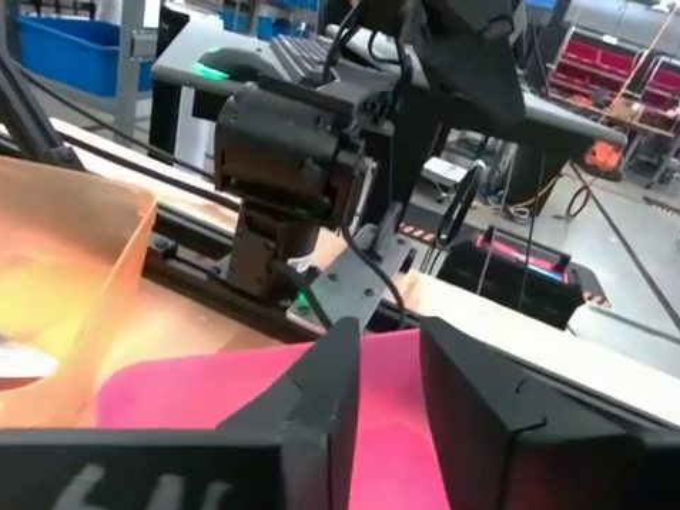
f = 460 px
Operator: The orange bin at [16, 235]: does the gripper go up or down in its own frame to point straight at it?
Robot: Down
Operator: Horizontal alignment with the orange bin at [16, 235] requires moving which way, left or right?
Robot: Left
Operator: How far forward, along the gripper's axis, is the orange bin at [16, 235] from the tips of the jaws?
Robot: About 20.8 cm
